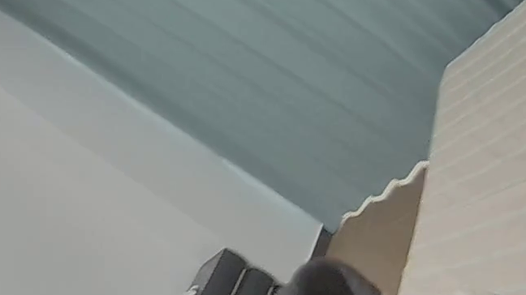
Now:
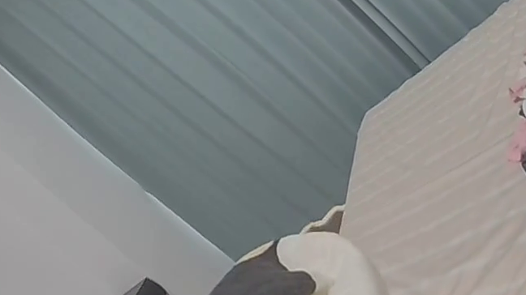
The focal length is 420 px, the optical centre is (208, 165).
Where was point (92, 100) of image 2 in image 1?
[151, 71]
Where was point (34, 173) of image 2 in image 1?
[102, 153]
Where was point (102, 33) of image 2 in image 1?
[149, 2]
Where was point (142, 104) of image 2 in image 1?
[202, 71]
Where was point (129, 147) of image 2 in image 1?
[196, 115]
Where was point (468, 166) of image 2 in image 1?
out of view
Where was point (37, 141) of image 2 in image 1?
[102, 120]
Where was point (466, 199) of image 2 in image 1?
out of view
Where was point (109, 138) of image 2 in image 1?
[175, 108]
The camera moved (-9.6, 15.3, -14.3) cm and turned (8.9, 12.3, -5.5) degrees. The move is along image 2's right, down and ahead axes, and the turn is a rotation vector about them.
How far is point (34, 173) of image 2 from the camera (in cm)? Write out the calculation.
In image 1: (102, 153)
Lens distortion: too large to triangulate
Depth: about 221.6 cm
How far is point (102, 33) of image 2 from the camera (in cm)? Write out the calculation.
In image 1: (149, 2)
Lens distortion: too large to triangulate
Depth: about 209.0 cm
